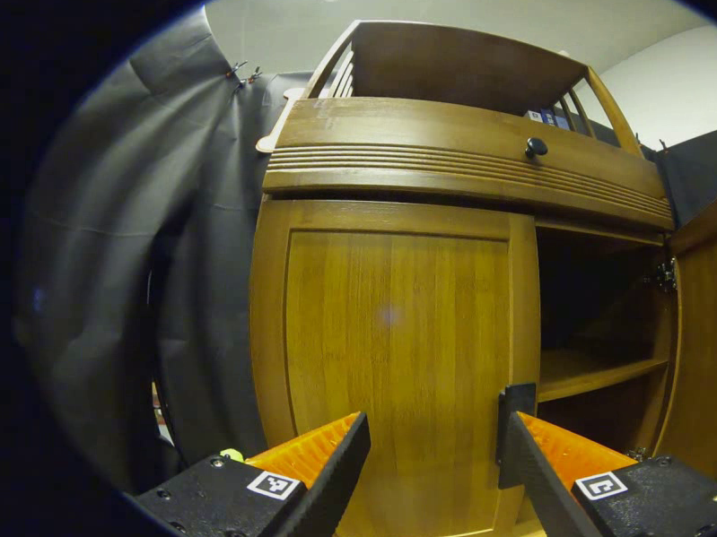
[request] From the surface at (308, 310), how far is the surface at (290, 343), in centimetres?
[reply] 3.5 cm
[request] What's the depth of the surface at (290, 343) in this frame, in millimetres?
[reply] 229 mm
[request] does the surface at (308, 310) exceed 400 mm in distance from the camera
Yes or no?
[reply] no
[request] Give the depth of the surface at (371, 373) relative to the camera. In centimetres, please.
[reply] 22.4 cm
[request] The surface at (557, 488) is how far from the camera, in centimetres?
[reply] 4.9 cm
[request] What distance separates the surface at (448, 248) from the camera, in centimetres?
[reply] 24.1 cm
